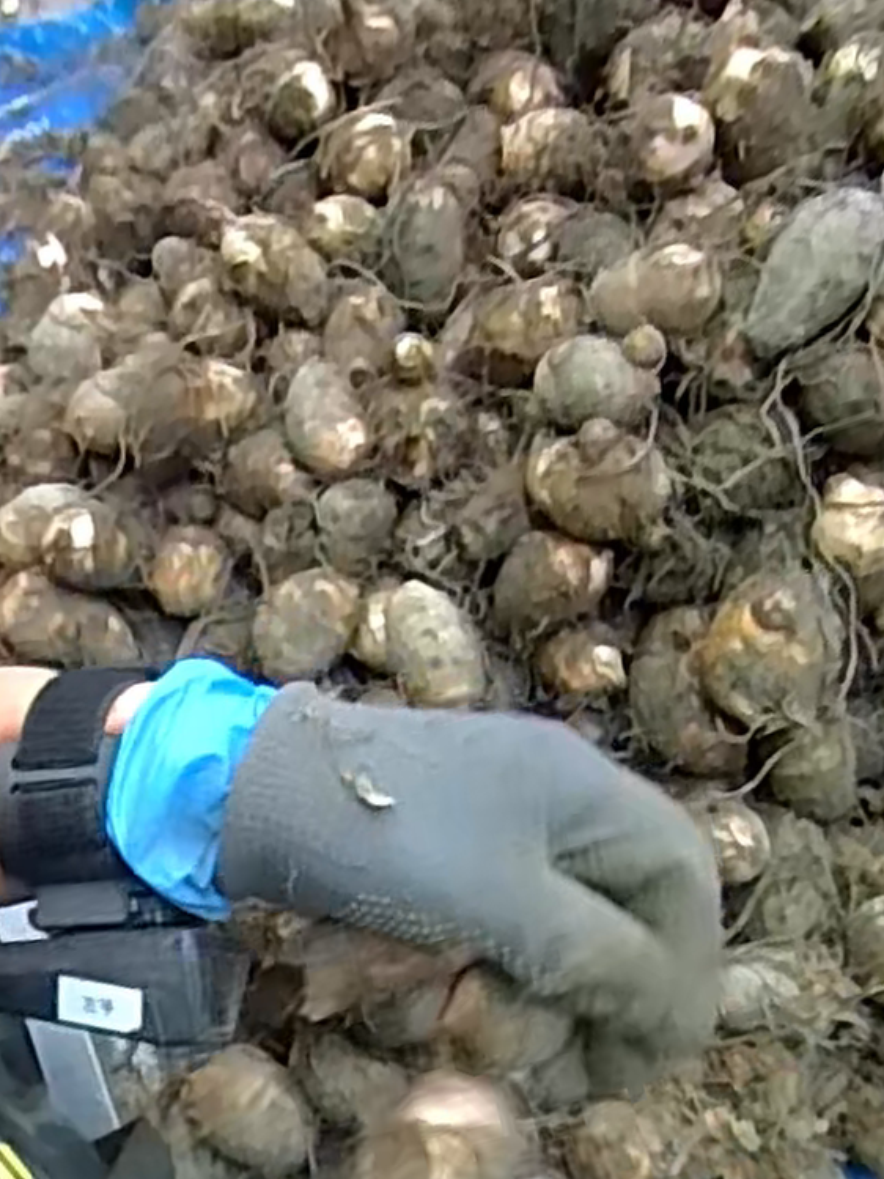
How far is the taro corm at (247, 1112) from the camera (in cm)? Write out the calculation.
Opposite edges: (208, 1058), (297, 1174)
Actual size ≈ 5.3 cm
Apparent size = √((297 - 208)² + (1174 - 1058)²) = 146 px
Focal length ≈ 1170 px
Distance = focal length × actual size / apparent size = 1170 × 5.3 / 146 = 42.5 cm
